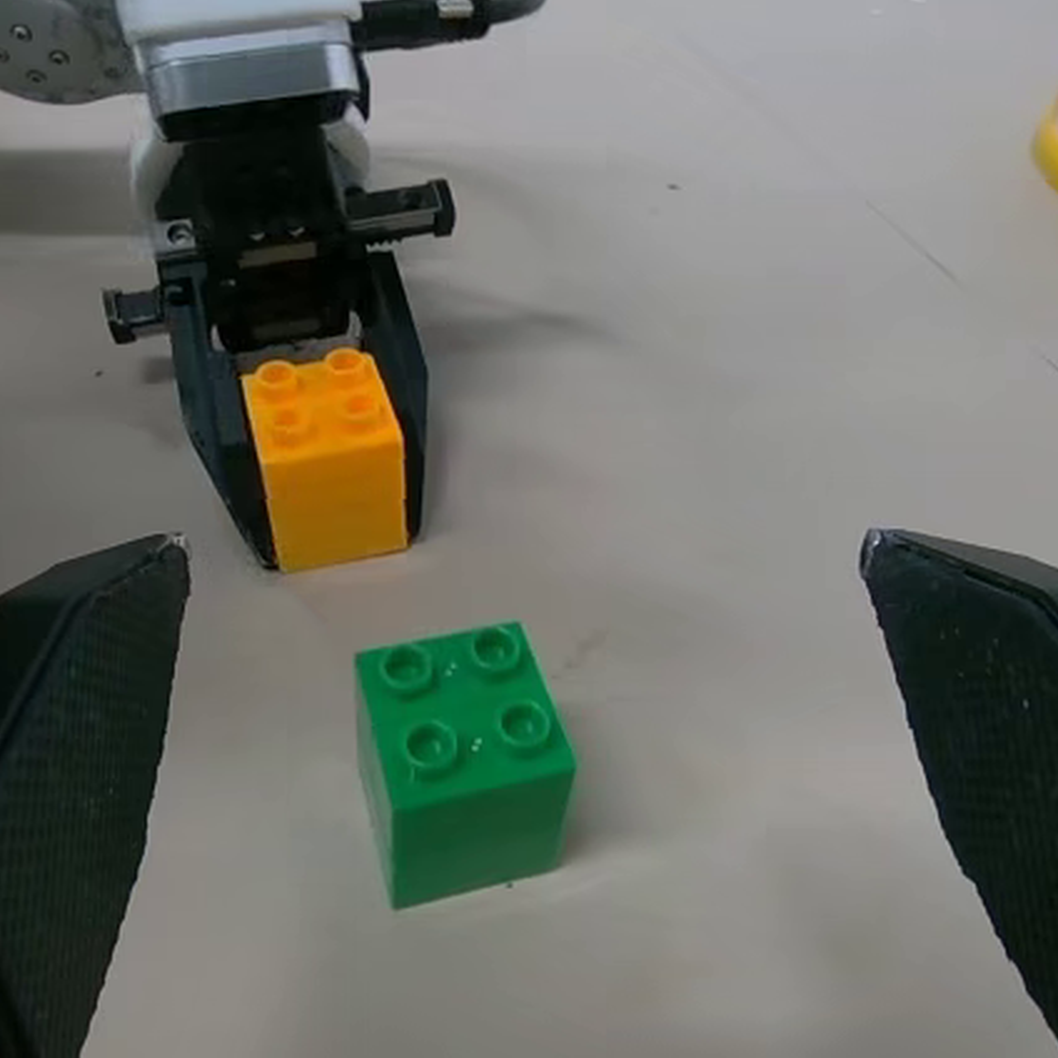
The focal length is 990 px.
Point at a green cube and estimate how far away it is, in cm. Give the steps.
Pixel: (465, 757)
Endpoints: (441, 634), (495, 885)
Size in the image = sqrt((495 - 441)**2 + (885 - 634)**2) = 257 px
Real size ~ 4.5 cm
Distance = focal length * real size / size in the image = 990 * 4.5 / 257 = 17.3 cm
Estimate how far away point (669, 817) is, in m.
0.185
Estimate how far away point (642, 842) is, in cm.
18.1
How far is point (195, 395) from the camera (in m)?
0.229
